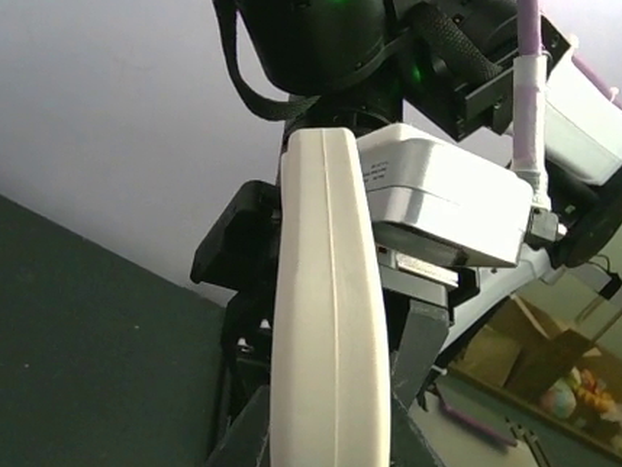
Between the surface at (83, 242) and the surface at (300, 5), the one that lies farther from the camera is the surface at (83, 242).
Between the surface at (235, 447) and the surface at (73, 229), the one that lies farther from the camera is the surface at (73, 229).
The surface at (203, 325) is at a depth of 70 centimeters.
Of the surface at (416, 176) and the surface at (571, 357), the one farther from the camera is the surface at (571, 357).
